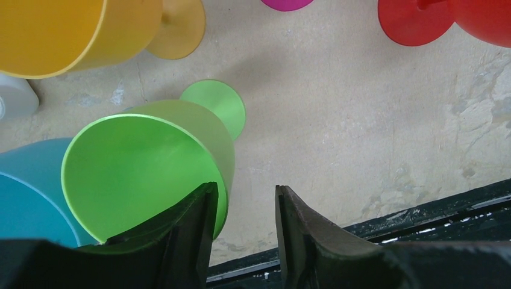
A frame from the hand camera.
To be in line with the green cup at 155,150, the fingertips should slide 63 mm to the left.
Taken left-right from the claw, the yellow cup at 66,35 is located 112 mm to the left.
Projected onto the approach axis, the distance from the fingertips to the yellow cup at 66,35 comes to 77 mm.
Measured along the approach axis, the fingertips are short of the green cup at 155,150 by 34 mm.
